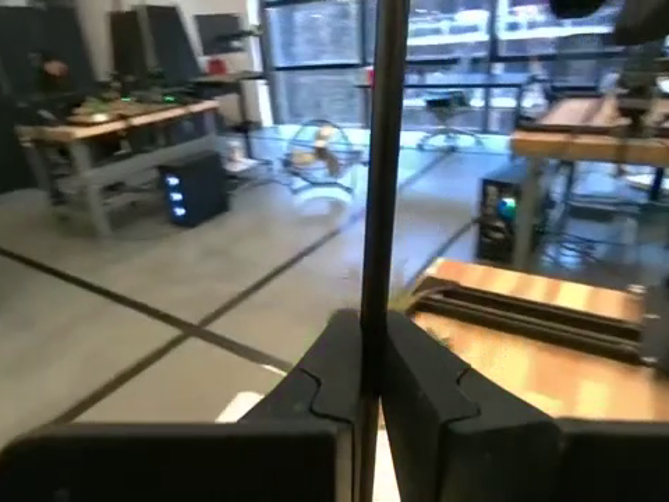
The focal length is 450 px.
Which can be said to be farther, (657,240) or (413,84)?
(413,84)

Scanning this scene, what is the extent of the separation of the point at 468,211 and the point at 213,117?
2189 mm

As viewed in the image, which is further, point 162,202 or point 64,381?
point 162,202

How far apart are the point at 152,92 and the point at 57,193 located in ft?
3.506

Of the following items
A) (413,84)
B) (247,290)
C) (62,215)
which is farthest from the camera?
(413,84)

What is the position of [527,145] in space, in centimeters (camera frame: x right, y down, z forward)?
(72.3, -39.5, 169.5)

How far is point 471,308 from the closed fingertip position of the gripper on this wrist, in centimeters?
63.3

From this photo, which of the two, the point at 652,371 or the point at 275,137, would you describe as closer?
the point at 652,371

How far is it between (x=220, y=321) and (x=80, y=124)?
1.837 meters

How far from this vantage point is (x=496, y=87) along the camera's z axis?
12.898 ft

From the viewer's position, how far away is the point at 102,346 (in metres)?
2.169

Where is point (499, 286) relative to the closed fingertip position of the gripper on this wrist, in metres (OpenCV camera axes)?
(0.275, 0.041, 0.667)

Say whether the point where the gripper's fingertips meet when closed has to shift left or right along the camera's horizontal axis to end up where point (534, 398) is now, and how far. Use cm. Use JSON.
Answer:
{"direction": "right", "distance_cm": 23.5}

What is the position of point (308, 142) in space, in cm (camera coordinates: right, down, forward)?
(-23.2, -96.7, 404.9)

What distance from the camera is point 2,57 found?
3.996 meters

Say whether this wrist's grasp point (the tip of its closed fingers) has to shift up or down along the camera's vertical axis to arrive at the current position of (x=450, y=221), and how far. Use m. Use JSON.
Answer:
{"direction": "up", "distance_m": 0.226}

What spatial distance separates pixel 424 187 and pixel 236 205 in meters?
1.601

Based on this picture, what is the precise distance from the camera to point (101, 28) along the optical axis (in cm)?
453.6

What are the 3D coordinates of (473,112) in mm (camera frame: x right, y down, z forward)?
(1360, -1362, 4445)

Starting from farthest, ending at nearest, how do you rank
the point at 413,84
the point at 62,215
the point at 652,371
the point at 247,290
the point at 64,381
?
the point at 413,84, the point at 62,215, the point at 247,290, the point at 64,381, the point at 652,371

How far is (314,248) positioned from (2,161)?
3290mm

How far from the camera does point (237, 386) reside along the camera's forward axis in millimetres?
1853

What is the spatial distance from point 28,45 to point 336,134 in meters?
3.017

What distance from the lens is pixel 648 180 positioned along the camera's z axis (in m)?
2.846

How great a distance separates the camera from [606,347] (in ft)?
1.959

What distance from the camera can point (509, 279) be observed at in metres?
0.795

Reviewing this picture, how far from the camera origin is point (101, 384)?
191.8 centimetres
